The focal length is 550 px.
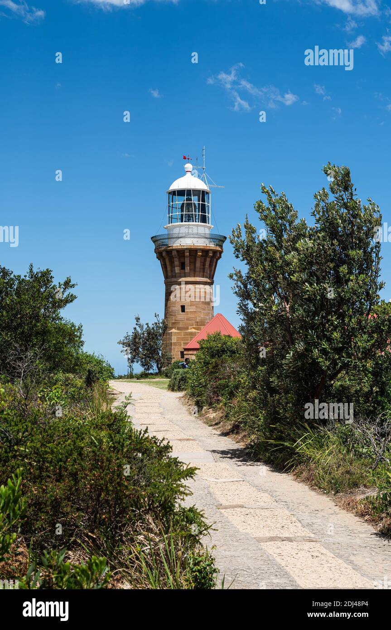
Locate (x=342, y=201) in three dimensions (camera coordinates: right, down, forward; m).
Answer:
(3.02, -2.32, 11.23)

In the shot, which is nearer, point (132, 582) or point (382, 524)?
point (132, 582)

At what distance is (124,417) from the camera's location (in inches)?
289

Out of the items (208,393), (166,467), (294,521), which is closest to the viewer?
(166,467)

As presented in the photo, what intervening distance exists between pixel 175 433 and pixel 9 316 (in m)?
5.75

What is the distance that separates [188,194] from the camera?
4212 centimetres

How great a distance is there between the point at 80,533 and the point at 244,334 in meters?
7.88

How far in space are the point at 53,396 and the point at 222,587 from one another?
805cm

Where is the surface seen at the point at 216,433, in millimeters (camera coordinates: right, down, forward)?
(600, 3424, 15781)

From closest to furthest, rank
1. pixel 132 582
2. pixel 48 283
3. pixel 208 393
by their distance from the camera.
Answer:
pixel 132 582, pixel 48 283, pixel 208 393

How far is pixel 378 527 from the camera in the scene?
7.19 metres

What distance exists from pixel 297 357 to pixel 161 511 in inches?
223

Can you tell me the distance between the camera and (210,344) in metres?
21.8

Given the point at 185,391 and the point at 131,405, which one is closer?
the point at 131,405

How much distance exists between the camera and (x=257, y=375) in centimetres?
1270

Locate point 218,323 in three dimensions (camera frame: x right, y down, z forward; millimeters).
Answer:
(1603, 613, 38031)

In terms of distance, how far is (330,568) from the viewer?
18.7 feet

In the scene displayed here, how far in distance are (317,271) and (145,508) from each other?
21.7 feet

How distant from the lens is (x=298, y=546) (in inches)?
254

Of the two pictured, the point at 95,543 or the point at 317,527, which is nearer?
the point at 95,543

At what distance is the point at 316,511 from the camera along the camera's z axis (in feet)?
26.1

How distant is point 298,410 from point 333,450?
1738mm

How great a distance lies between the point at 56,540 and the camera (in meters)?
5.34
